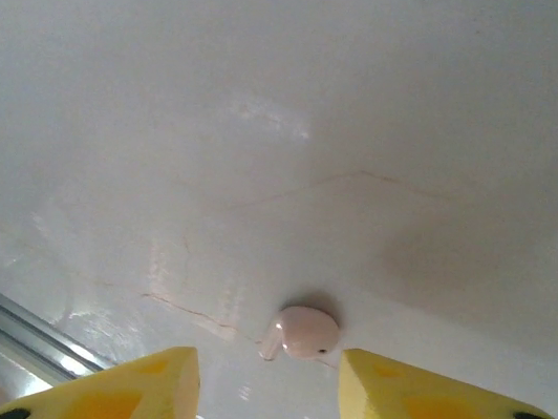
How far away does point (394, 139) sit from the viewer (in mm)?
84

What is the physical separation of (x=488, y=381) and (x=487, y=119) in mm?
68

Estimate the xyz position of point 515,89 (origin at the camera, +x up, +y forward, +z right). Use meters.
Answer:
(0.020, 0.071, 0.040)

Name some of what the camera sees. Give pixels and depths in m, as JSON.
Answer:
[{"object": "aluminium rail", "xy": [3, 331], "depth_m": 0.247}]

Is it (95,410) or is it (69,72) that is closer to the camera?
(95,410)

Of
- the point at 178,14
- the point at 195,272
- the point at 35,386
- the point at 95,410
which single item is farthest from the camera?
the point at 35,386

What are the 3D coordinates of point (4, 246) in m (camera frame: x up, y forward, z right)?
(-0.017, 0.186, -0.129)

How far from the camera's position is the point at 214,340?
0.149m

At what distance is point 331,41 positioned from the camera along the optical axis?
0.080m

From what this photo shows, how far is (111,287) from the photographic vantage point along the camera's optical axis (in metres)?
0.161

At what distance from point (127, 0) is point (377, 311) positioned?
9.7 cm

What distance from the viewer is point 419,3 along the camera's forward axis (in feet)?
0.233

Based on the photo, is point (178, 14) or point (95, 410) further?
point (178, 14)

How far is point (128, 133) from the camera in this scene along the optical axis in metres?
0.115

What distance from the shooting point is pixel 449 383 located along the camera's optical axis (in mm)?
73

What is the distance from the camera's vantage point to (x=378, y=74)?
7.9cm

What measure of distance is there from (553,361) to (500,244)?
0.109 feet

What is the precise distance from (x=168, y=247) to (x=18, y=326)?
0.163m
